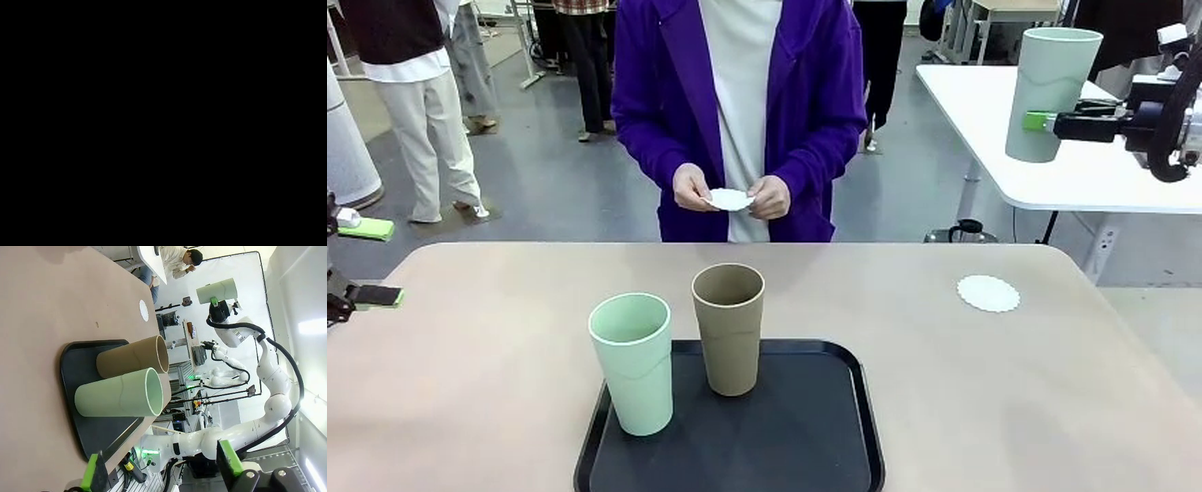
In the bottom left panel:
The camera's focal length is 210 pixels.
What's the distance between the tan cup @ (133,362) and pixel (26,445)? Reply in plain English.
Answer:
~26.7 cm
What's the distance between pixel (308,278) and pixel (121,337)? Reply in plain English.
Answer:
~324.2 cm
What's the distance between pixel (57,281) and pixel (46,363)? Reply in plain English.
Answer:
~17.4 cm
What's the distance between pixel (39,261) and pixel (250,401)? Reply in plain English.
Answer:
~343.5 cm
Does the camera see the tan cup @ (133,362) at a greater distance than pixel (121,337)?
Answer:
No
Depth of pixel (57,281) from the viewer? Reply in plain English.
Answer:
Roughly 37.3 cm.
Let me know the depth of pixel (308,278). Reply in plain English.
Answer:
About 249.6 cm.
